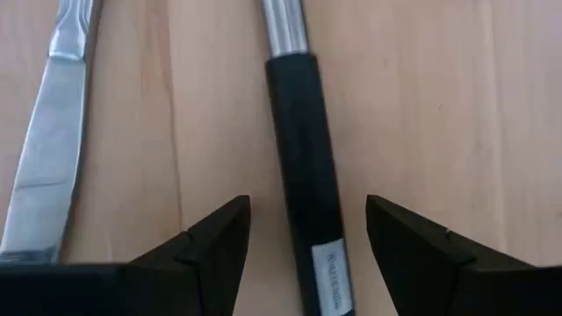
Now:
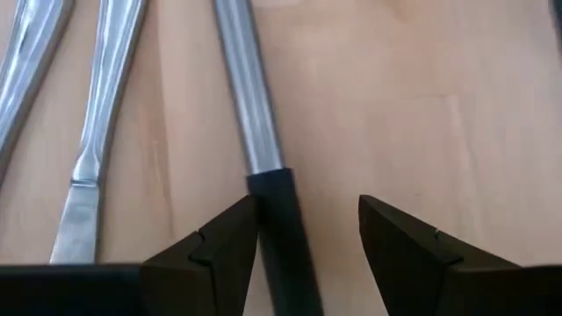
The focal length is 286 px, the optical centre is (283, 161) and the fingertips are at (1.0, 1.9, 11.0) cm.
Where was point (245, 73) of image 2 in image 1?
out of view
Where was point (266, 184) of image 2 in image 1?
[290, 73]
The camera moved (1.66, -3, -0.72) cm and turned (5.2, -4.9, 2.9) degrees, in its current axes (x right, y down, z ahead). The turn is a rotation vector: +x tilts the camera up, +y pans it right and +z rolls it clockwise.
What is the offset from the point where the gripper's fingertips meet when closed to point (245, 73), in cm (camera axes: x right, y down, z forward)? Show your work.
Same point in image 1: out of view, so can't triangulate
Depth by eye ≈ 11.7 cm
Right of the camera = (x - centre x) * depth / focal length = (245 - 283) * 11.7 / 286 = -1.6 cm
Down from the camera = (y - centre y) * depth / focal length = (73 - 161) * 11.7 / 286 = -3.6 cm
Offset = (right, down, depth) - fingertips = (-1.6, -3.6, 11.7) - (1.0, 1.9, 11.0) = (-2.6, -5.5, 0.7) cm
Between the fingers? no
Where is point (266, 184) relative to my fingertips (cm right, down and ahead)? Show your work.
Same point in image 1: (290, 73)
Lens distortion: small
Corrected for the turn = (290, 73) rotated by (-5.2, 4.9, -2.9) degrees = (310, 100)
Shift in y = 100 - 184 = -84 px
Pixels from centre = 100 - 161 = -61 px
Depth = (focal length * move down - pixels from centre * move ahead) / shift = (286 * (-3) - (-61) * (-0.72)) / (-84) = (-858 - 43.92) / (-84) = -901.92 / (-84) = 10.7 cm
Right of the camera = (x - centre x) * depth / focal length = (266 - 283) * 10.7 / 286 = -0.6 cm
Down from the camera = (y - centre y) * depth / focal length = (184 - 161) * 10.7 / 286 = 0.9 cm
Offset = (right, down, depth) - fingertips = (-0.6, 0.9, 10.7) - (1.0, 1.9, 11.0) = (-1.6, -1.0, -0.3) cm
Between the fingers? maybe
